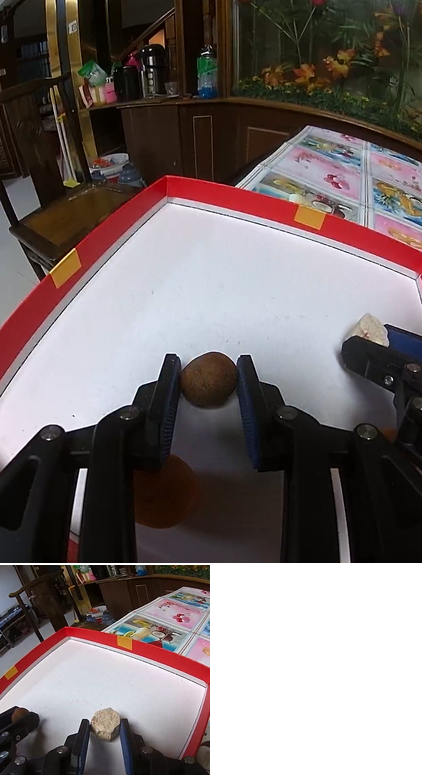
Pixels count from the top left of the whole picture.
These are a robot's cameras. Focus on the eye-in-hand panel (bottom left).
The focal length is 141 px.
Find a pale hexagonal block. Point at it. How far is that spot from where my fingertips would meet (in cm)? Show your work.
Where the fingertips would meet: pixel (104, 727), depth ≈ 12.9 cm
Pale hexagonal block: pixel (105, 727), depth ≈ 11.2 cm
Forward = object depth − fingertip depth = 11.2 − 12.9 = -1.7 cm
Right of the fingertips ≈ 0.1 cm
Down from the fingertips ≈ -0.5 cm
Total distance = √(forward² + right² + down²) = √((-1.7)² + 0.1² + (-0.5)²) = 1.8 cm
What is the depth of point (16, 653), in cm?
250.8
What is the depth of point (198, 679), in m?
0.135
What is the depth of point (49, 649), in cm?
23.8
